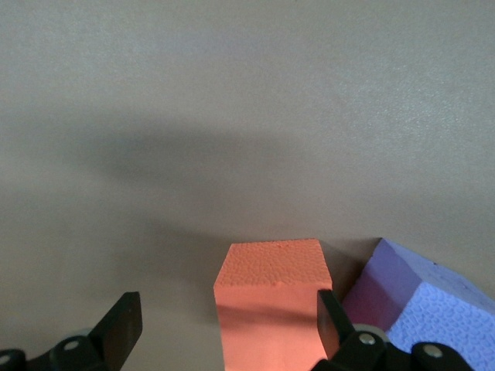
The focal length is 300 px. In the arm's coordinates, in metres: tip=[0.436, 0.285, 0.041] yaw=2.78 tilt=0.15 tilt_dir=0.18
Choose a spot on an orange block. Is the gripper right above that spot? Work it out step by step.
Orange block: pixel (268, 282)
Where the gripper would land: (229, 295)
Offset right in the image ≈ 0.022 m
Offset up in the image ≈ 0.014 m
Image right, in the arm's axes = (cos(yaw), sin(yaw)) = (cos(2.78), sin(2.78)) = (-0.935, 0.354)
Image up, in the arm's axes = (-sin(yaw), cos(yaw)) = (-0.354, -0.935)
Move = offset right × image right + offset up × image up = 0.022 × (-0.935, 0.354) + 0.014 × (-0.354, -0.935) = (-0.026, -0.005) m
Target = tip + move = (0.436, 0.285) + (-0.026, -0.005) = (0.410, 0.280) m
Length of the move = √((-0.026)² + (-0.005)²) = 0.026 m
Lined up (within 0.02 m)? 0.026 ≥ 0.02, so no
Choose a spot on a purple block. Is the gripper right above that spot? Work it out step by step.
Purple block: pixel (406, 295)
Where the gripper would land: (229, 295)
Offset right in the image ≈ 0.089 m
Offset up in the image ≈ 0.009 m
Image right, in the arm's axes = (cos(yaw), sin(yaw)) = (cos(2.78), sin(2.78)) = (-0.935, 0.354)
Image up, in the arm's axes = (-sin(yaw), cos(yaw)) = (-0.354, -0.935)
Move = offset right × image right + offset up × image up = 0.089 × (-0.935, 0.354) + 0.009 × (-0.354, -0.935) = (-0.086, 0.023) m
Target = tip + move = (0.436, 0.285) + (-0.086, 0.023) = (0.350, 0.308) m
Length of the move = √((-0.086)² + 0.023²) = 0.089 m
Lined up (within 0.02 m)? 0.089 ≥ 0.02, so no
